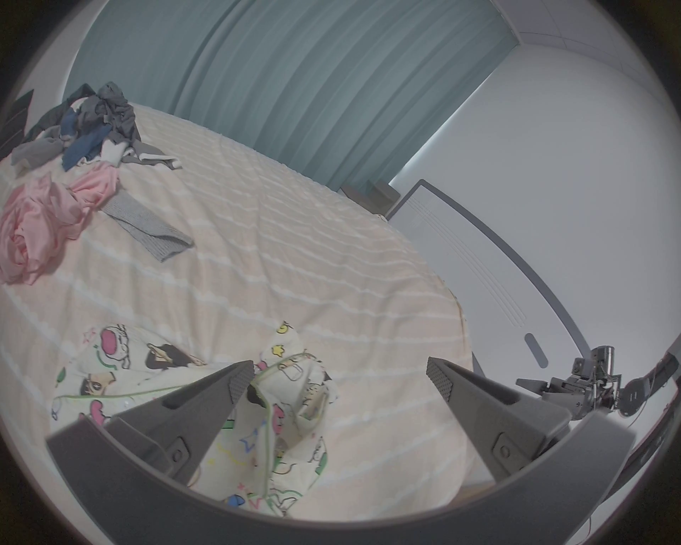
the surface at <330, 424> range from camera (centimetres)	21.8
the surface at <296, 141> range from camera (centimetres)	111.5
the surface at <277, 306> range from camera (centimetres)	31.1
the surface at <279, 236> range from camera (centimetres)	45.9
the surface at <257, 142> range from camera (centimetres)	104.0
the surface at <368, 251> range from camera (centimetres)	71.4
